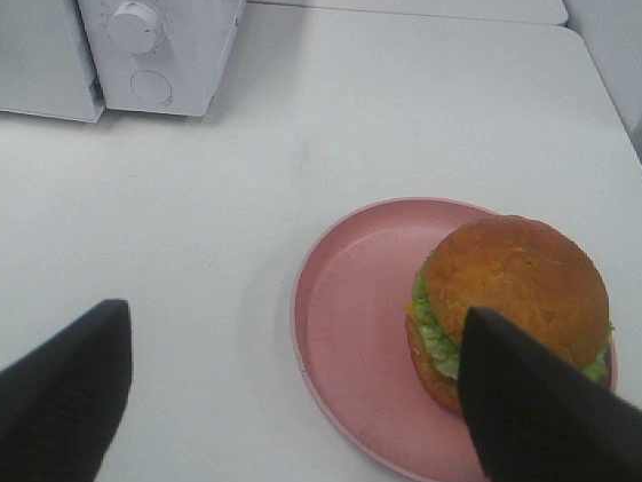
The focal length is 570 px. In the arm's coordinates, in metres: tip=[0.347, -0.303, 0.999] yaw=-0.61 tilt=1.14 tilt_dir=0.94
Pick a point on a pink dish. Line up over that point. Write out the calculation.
Pink dish: pixel (353, 329)
Going straight down, the gripper lands: below the image
Error right in the image ≈ 0.048 m
Error up in the image ≈ 0.147 m
Image right, in the arm's axes = (cos(yaw), sin(yaw)) = (cos(-0.61), sin(-0.61)) = (0.820, -0.573)
Image up, in the arm's axes = (-sin(yaw), cos(yaw)) = (0.573, 0.820)
Move = error right × image right + error up × image up = 0.048 × (0.820, -0.573) + 0.147 × (0.573, 0.820) = (0.124, 0.093) m
Target = tip + move = (0.347, -0.303) + (0.124, 0.093) = (0.471, -0.210) m
Length of the move = √(0.124² + 0.093²) = 0.155 m
Lined up to begin with (within 0.02 m)? 0.155 ≥ 0.02, so no
